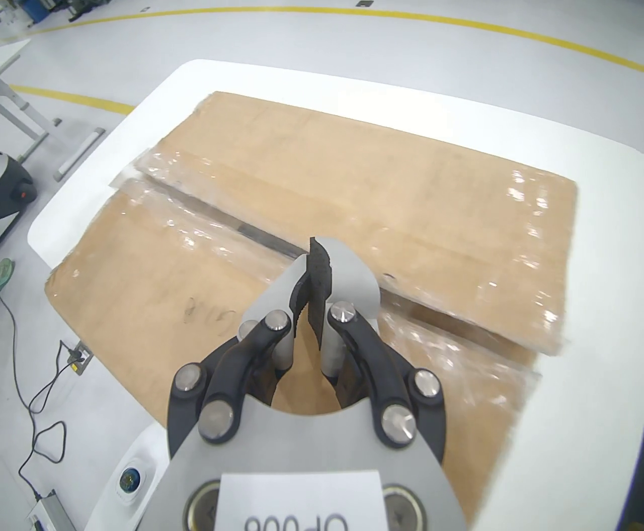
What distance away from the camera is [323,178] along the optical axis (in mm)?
172

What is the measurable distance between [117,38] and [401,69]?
296.2cm

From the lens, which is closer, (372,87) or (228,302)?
(228,302)

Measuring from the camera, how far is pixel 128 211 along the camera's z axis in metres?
0.193

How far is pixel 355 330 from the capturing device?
0.264ft

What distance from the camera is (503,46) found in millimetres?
1260

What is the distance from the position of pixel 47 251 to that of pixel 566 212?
0.719 metres

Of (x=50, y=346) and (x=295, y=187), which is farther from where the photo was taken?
(x=50, y=346)

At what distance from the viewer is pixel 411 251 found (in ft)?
0.455

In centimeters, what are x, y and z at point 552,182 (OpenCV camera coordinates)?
(15.1, -4.7, 13.9)

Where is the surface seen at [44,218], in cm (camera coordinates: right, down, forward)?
(-55.7, -8.3, 47.2)

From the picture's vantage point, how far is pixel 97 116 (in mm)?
1726

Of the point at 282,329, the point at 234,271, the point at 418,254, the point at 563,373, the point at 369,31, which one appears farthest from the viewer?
the point at 369,31

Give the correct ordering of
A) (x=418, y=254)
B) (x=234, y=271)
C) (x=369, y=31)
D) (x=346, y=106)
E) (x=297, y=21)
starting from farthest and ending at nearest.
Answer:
(x=297, y=21), (x=369, y=31), (x=346, y=106), (x=234, y=271), (x=418, y=254)

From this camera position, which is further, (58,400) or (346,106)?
(58,400)

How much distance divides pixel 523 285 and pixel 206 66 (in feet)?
2.502

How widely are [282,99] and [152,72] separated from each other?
7.060 feet

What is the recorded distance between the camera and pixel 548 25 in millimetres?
1275

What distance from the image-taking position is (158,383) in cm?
14.0

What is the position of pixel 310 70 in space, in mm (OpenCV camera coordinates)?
(-7, -1169, 1456)

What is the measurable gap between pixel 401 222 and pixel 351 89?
42.3cm

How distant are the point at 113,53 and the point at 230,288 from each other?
133.75 inches

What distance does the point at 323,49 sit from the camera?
4.981ft
